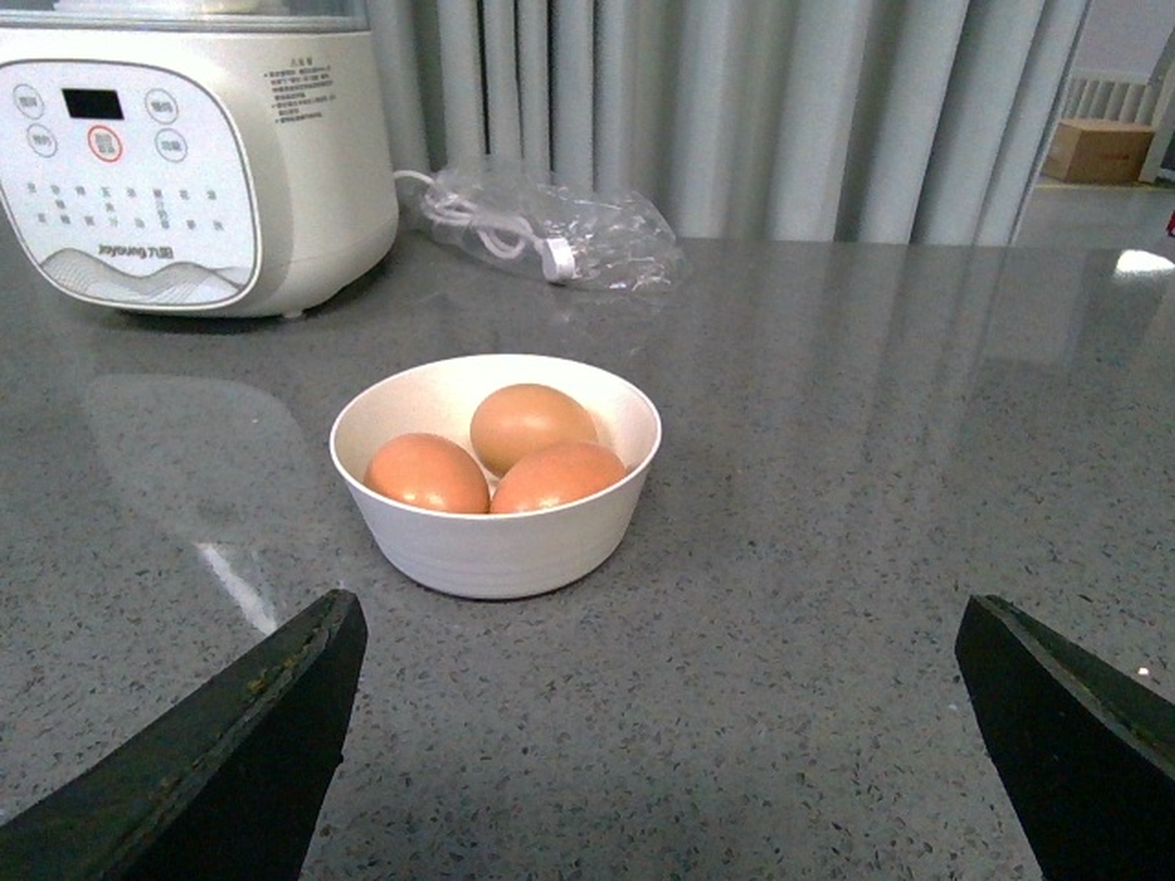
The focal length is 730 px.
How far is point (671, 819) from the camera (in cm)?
18.6
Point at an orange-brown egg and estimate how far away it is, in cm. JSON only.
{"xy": [417, 468], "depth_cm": 24.7}
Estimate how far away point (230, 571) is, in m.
0.263
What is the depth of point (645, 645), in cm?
23.7
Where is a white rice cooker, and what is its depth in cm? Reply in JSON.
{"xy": [197, 164], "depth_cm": 38.4}
